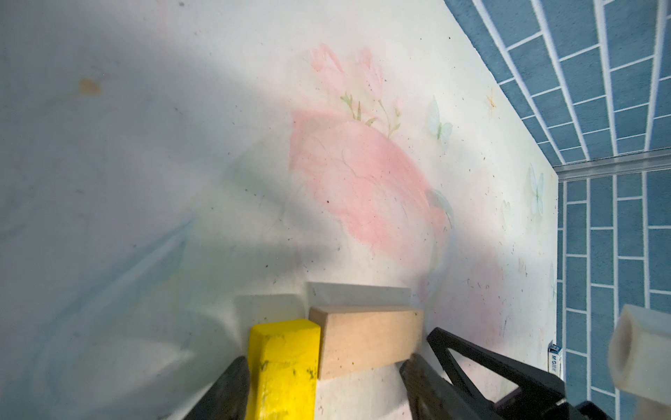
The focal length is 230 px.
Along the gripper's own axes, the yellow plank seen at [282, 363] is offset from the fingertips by 2 cm to the left, 1 cm down and 0 cm forward.
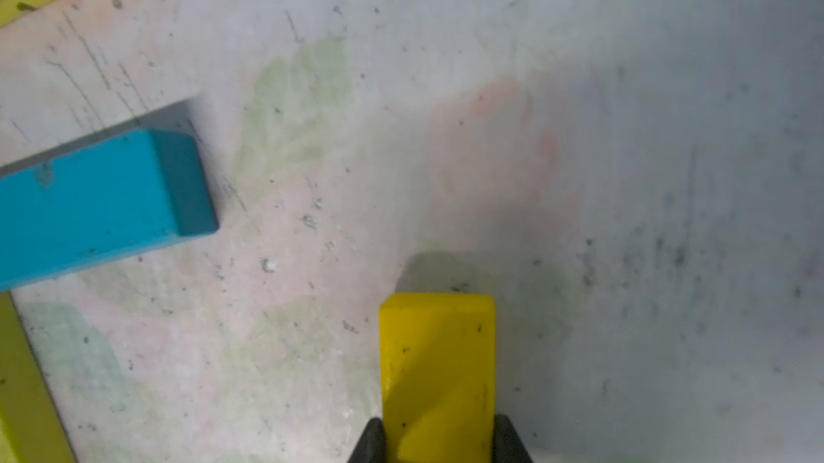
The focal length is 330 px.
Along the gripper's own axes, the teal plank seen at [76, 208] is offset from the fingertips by 11 cm to the left, 5 cm up and 3 cm forward.
